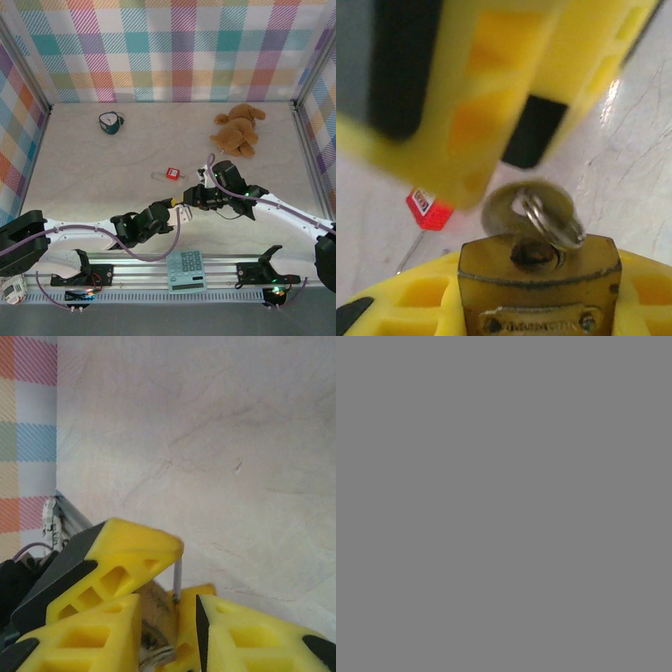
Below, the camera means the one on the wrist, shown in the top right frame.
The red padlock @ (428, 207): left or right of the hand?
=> Left.
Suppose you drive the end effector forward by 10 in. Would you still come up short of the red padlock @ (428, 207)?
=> No.
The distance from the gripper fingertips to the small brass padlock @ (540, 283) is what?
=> That's about 0.034 m.
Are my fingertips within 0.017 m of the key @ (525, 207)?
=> No.
